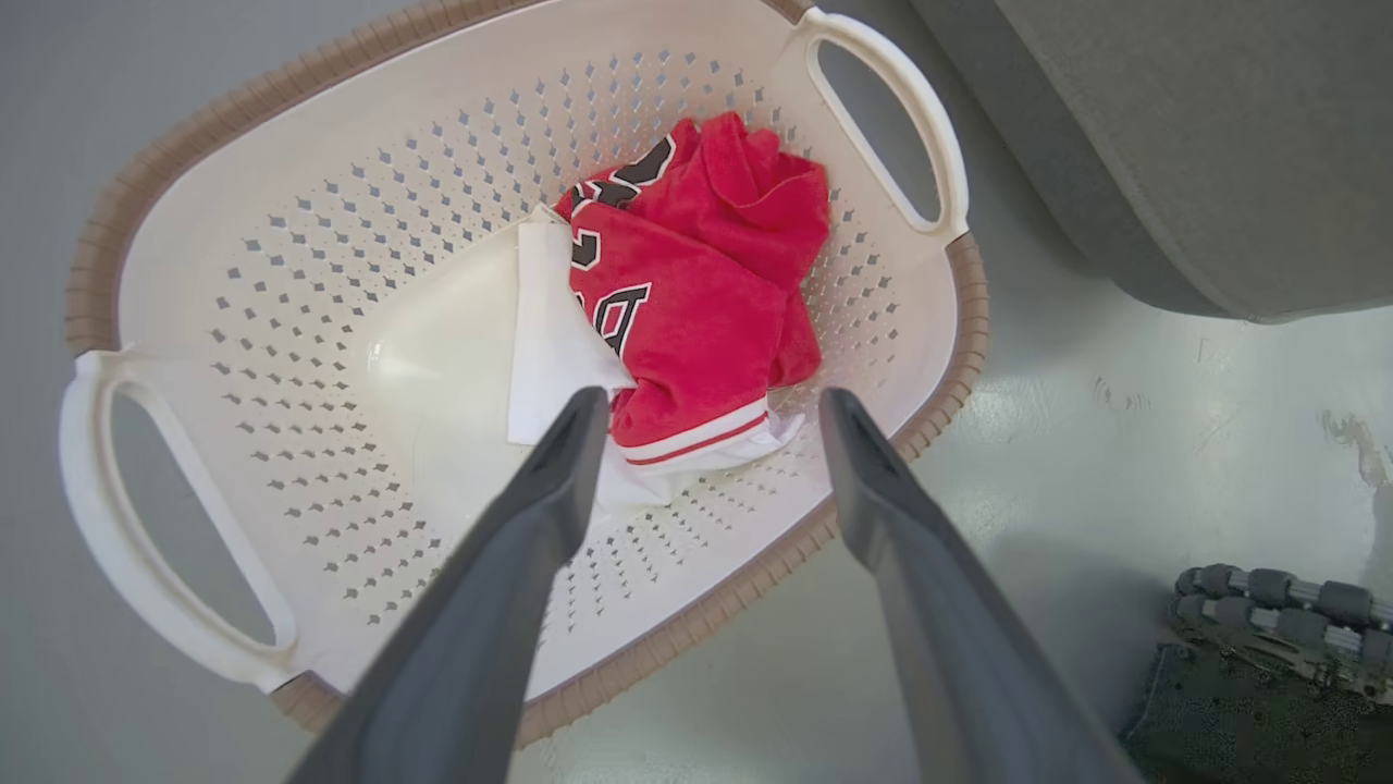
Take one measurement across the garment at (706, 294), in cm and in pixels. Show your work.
Physical span ≈ 16.9 cm
Edges: (679, 123), (730, 442)
Span in the image = sqrt((730 - 679)^2 + (442 - 123)^2) = 323 px
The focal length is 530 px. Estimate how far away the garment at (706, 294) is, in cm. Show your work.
Distance = focal length * physical span / span in the image = 530 * 16.9 / 323 = 27.7 cm
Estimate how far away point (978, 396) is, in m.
0.37
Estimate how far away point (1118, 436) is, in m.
0.39
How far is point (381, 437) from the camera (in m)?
0.27
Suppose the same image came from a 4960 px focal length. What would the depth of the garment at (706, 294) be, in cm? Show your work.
Distance = focal length * physical span / span in the image = 4960 * 16.9 / 323 = 259.5 cm
